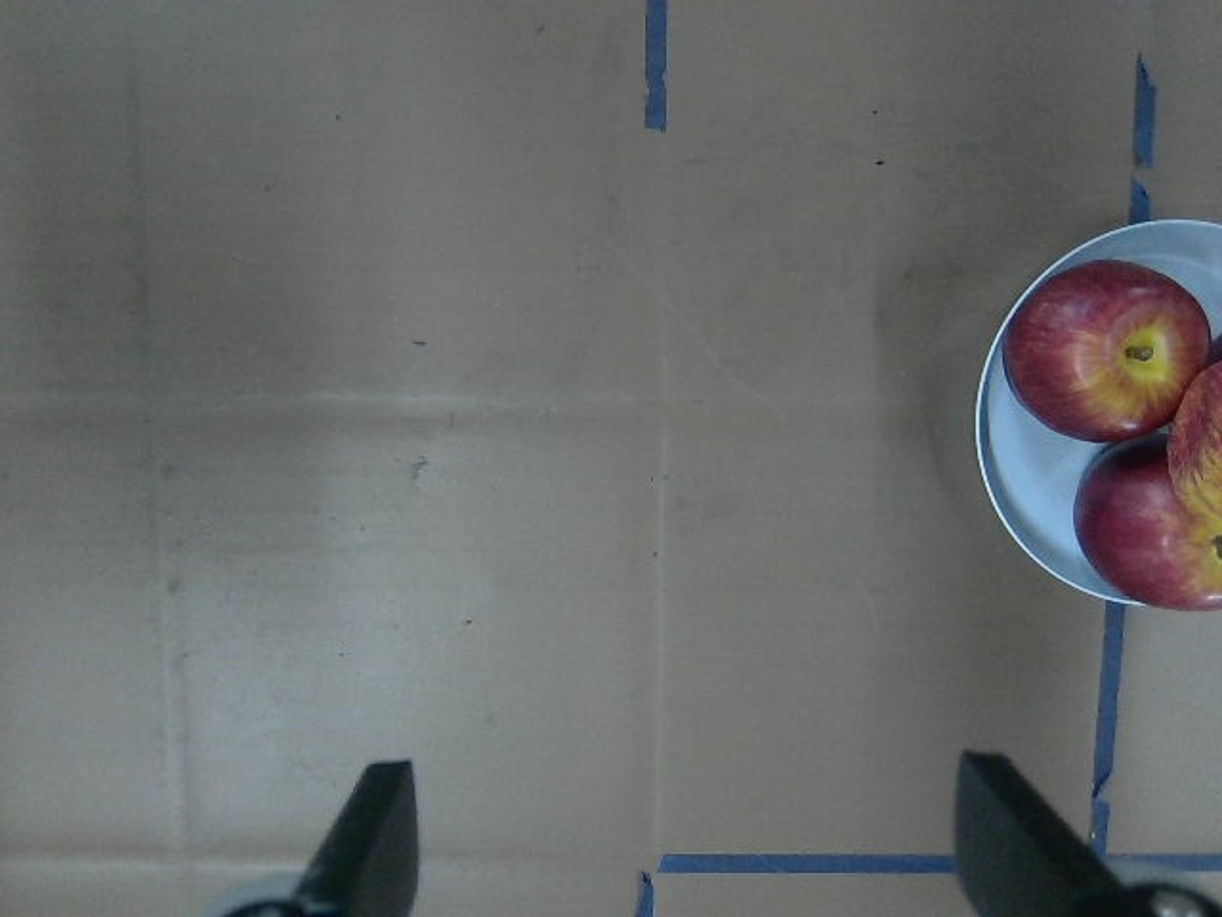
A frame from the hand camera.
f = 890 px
How wide is the pinkish-red apple seen at column 1104, row 344 from the gripper's point of view? Report lengths in centimetres.
Answer:
7.3 centimetres
